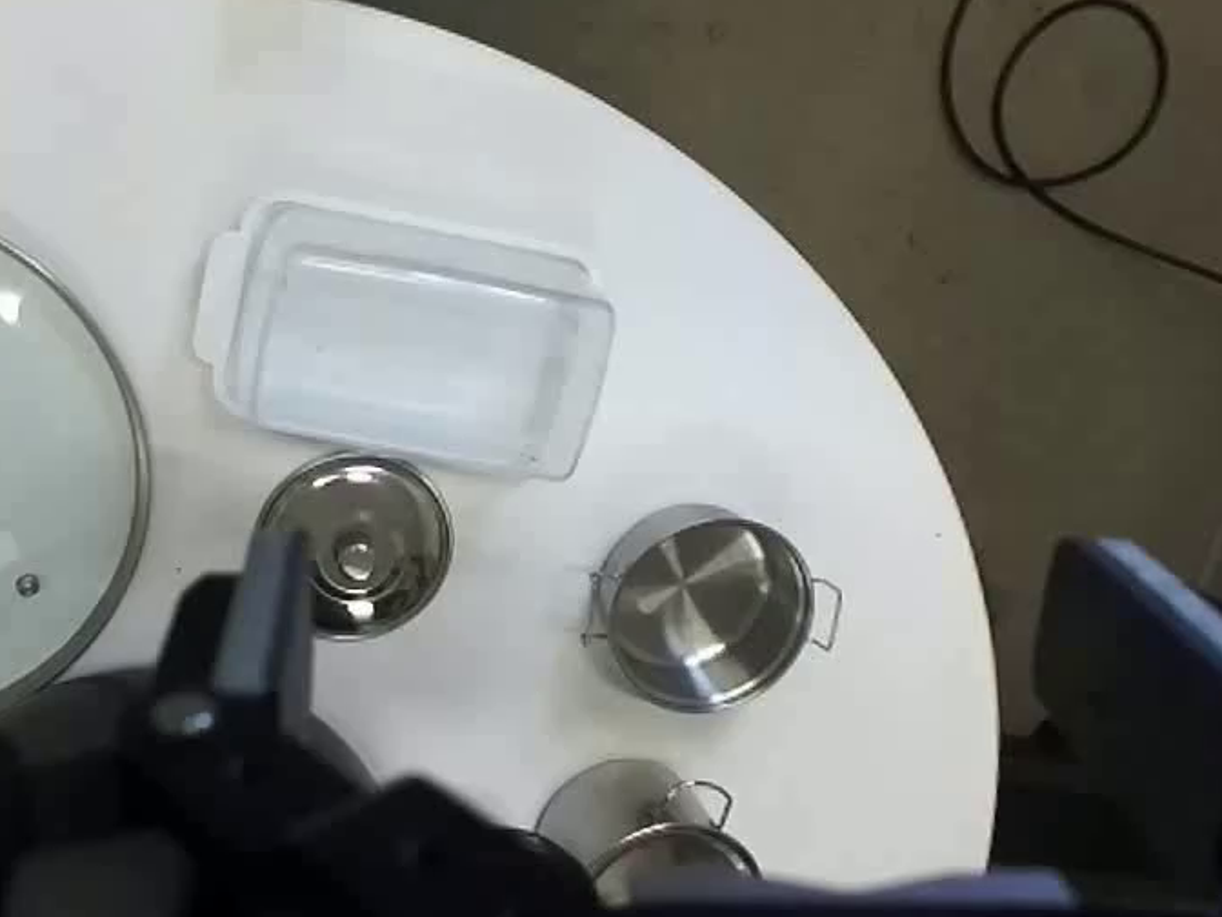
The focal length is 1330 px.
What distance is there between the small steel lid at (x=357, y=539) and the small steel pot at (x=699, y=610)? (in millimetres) I get 153 millimetres.
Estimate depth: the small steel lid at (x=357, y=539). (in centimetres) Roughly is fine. 59 centimetres or so.
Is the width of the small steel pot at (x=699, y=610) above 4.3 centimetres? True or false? True
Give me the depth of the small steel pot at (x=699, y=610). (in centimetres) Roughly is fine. Estimated at 58 centimetres.
